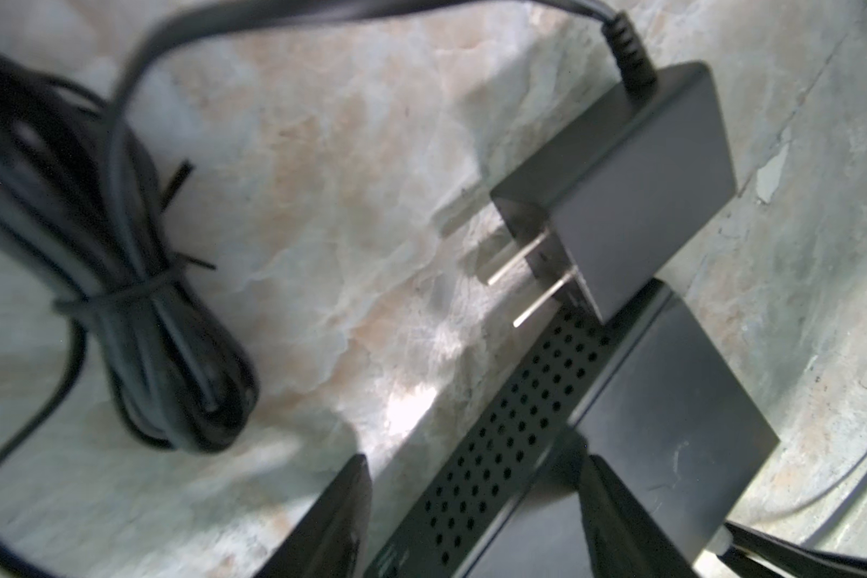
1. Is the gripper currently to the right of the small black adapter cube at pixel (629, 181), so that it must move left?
No.
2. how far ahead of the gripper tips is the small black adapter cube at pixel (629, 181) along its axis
14 millimeters.
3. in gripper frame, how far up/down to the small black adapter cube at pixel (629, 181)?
Up by 68 millimeters.
